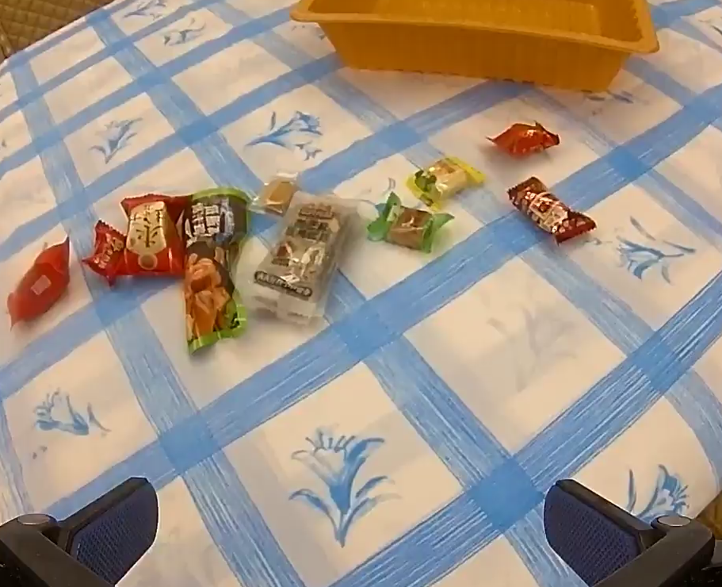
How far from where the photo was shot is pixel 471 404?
0.294 metres

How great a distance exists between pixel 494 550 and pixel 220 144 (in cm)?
34.5

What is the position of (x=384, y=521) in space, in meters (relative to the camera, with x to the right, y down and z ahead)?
(0.011, 0.107, 0.264)

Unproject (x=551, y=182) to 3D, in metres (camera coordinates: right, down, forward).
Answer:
(0.126, -0.075, 0.378)

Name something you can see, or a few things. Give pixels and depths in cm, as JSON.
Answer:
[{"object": "worktop", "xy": [433, 349], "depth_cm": 31.6}, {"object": "snacks", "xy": [215, 262], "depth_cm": 34.0}, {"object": "orange tray", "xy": [480, 4], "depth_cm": 52.7}]

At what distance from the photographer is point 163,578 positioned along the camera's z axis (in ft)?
0.845

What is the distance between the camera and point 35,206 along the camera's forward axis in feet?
1.427

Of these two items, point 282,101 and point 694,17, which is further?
point 694,17

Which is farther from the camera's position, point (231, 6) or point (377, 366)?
point (231, 6)

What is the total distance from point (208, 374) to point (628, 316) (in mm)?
240

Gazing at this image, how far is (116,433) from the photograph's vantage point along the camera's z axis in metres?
0.307

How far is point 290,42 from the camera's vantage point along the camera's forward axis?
519 mm

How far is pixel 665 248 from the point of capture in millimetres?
337

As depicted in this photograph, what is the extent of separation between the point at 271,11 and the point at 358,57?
0.171m

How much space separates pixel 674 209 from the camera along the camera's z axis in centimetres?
35.4

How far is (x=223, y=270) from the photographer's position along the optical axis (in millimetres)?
341

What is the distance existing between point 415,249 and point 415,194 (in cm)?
4.4

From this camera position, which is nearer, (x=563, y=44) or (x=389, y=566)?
(x=389, y=566)
